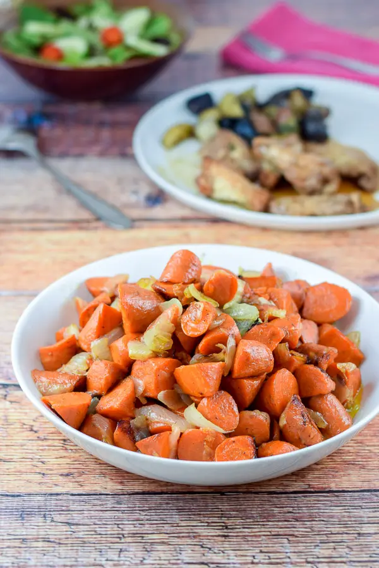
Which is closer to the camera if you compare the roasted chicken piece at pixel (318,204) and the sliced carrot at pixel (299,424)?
The sliced carrot is nearer the lens.
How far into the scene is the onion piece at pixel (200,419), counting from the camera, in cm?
I'd estimate 56.3 cm.
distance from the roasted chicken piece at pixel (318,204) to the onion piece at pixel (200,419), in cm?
It's about 35.5 cm.
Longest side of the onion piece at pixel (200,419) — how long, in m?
0.029 m, roughly.
